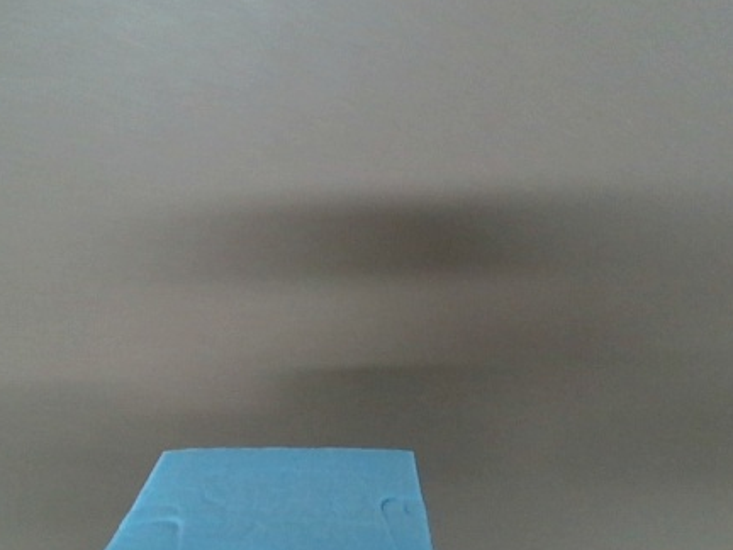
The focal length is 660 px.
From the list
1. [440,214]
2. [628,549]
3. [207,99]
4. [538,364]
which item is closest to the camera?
[207,99]

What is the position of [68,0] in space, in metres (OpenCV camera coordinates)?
(-0.108, -0.099, 0.239)

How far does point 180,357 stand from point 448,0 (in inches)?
6.99

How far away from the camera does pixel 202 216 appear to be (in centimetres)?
26.5

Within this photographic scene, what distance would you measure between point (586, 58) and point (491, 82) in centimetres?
3.7

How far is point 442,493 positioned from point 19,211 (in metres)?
0.224

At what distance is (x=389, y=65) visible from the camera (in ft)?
0.841

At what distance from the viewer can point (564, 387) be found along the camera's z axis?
29.8cm

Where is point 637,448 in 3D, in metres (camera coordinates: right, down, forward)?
(0.127, 0.082, 0.310)

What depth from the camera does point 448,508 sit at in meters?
0.312

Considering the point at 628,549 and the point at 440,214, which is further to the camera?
the point at 628,549

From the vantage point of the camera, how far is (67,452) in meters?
0.287

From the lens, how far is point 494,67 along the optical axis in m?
0.260

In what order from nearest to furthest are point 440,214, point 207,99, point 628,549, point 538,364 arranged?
point 207,99, point 440,214, point 538,364, point 628,549

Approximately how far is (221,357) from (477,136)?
0.459 feet

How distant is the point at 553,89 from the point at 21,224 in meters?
0.217

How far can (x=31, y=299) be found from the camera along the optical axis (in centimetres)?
26.7

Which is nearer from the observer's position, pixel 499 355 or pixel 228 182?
pixel 228 182

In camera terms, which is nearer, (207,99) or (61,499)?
(207,99)

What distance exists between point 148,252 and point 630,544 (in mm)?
271

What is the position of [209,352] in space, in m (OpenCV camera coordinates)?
(-0.068, 0.034, 0.280)

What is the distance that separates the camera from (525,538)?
0.320 m

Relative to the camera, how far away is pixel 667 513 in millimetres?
321
